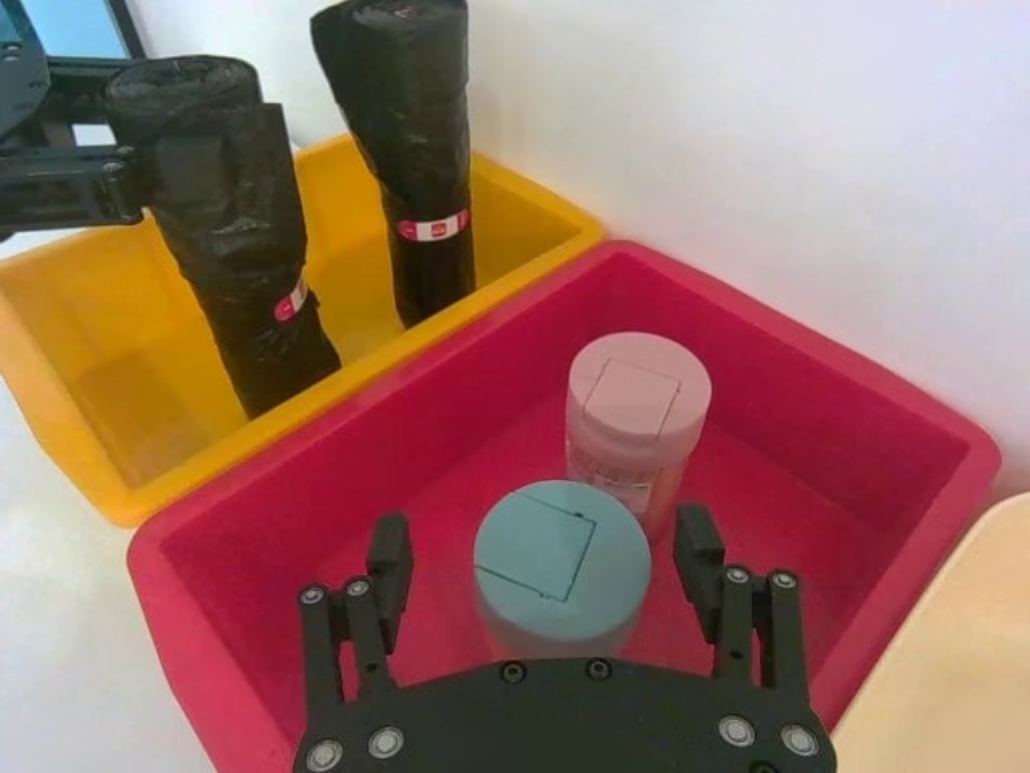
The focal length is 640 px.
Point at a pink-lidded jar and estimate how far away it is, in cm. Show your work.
Location: (636, 405)
Edge pixels: (566, 396), (692, 450)
Apparent size = √((692 - 566)² + (450 - 396)²) = 137 px
Real size ≈ 4.7 cm
Depth = focal length × real size / apparent size = 640 × 4.7 / 137 = 22.0 cm
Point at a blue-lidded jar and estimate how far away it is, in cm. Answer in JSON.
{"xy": [562, 609], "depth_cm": 16.4}
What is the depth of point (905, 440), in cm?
23.5
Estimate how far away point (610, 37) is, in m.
0.263
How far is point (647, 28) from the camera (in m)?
0.249
